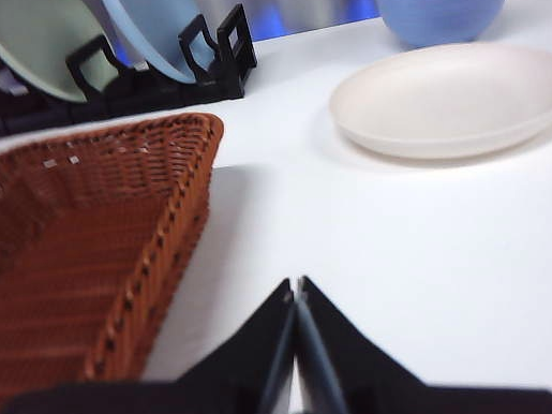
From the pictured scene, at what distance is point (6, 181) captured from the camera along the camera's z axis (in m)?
0.40

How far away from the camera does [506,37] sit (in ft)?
1.78

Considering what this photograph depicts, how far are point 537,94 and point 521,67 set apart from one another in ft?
0.16

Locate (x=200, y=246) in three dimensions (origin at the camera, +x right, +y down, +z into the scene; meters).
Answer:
(-0.053, 0.028, 0.345)

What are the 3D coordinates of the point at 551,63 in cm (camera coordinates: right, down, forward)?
(23.2, -12.1, 39.7)

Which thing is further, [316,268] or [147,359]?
[316,268]

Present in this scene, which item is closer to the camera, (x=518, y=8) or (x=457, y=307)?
(x=457, y=307)

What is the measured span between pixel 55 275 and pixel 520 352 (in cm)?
29.6

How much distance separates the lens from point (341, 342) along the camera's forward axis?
3.65 inches

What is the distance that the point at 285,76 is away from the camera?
1.983 feet

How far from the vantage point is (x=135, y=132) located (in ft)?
1.26

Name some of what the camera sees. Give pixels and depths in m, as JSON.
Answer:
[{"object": "cream oval plate", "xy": [459, 99], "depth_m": 0.431}]

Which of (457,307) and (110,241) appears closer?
(457,307)

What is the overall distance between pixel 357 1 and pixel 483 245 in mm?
585

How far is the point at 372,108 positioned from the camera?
0.45 metres

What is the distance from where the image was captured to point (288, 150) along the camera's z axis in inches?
17.19

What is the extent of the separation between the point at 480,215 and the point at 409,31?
305mm

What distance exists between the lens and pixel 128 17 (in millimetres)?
503
